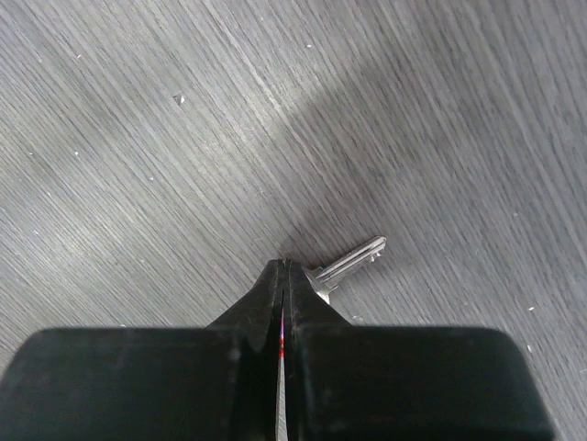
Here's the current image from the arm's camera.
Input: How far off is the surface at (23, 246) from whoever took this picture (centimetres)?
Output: Estimated at 17.0 cm.
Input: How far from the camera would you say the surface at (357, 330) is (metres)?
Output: Somewhere near 0.034 m.
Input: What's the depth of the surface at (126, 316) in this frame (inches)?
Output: Looks like 7.1 in.
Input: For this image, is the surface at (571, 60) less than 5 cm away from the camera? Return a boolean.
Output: false
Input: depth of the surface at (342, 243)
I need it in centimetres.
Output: Looks like 14.7 cm.
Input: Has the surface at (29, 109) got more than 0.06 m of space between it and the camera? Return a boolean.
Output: true
